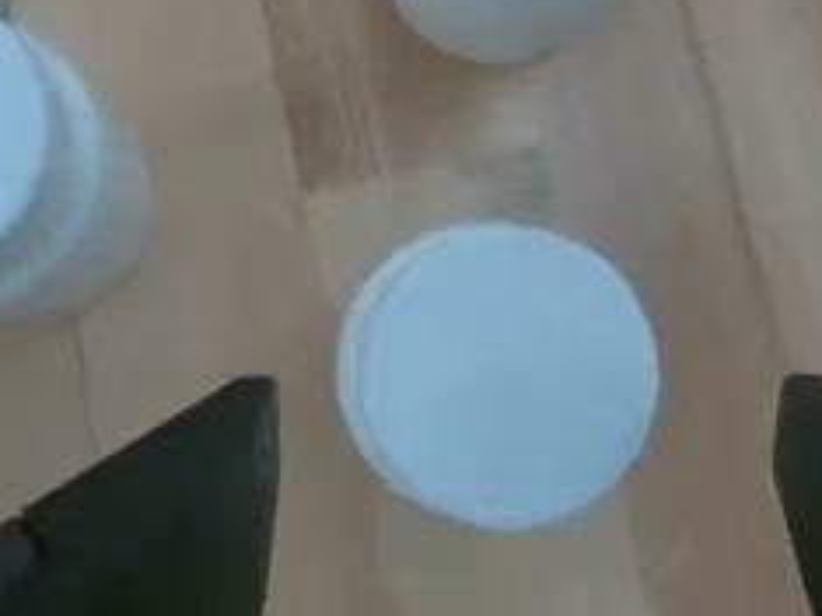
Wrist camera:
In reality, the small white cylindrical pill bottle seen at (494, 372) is 38 millimeters wide.
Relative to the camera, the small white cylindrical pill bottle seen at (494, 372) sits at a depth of 133 millimeters.
